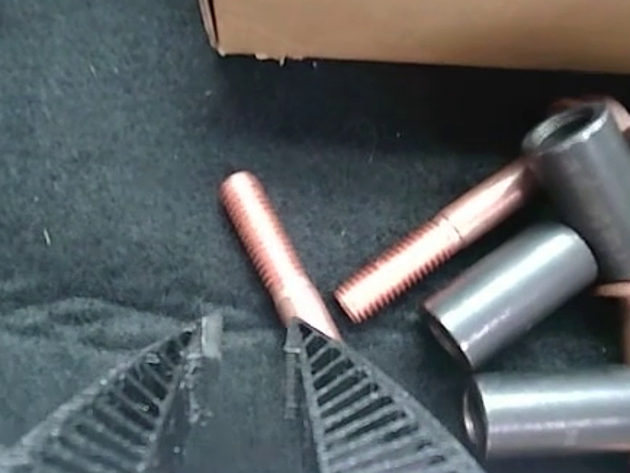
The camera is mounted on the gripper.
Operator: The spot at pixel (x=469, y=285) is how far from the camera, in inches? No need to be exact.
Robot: about 5in
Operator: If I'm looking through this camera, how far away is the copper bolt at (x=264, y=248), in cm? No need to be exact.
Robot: about 14cm
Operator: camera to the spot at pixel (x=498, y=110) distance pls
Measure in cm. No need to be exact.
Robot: about 16cm
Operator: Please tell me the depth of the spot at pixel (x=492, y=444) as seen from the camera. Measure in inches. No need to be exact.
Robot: about 5in
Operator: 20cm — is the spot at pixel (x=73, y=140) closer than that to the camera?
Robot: yes
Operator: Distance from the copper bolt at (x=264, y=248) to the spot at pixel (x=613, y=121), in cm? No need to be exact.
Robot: about 7cm
